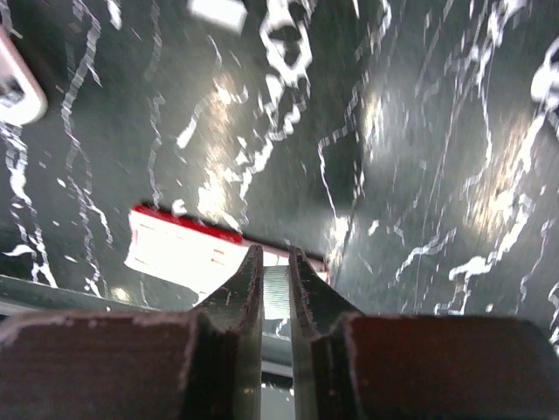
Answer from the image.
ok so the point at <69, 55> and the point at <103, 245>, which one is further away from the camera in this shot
The point at <103, 245>.
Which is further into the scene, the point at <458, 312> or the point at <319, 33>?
The point at <458, 312>.
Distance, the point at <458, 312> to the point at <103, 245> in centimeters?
22.9 cm.
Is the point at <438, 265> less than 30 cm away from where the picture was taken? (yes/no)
Yes.
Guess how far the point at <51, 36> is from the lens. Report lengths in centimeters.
18.3 cm.
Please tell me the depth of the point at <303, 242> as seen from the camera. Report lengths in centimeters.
20.4 cm.
